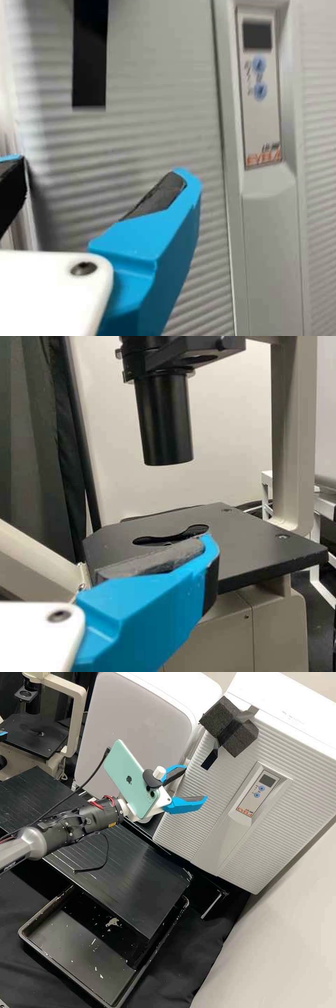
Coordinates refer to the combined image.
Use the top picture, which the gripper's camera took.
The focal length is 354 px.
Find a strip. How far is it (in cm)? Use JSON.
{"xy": [89, 45], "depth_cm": 20.3}
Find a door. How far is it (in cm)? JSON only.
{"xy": [153, 131], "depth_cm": 22.6}
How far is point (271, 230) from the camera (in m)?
0.277
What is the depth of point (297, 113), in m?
0.282
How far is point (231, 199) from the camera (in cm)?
25.8
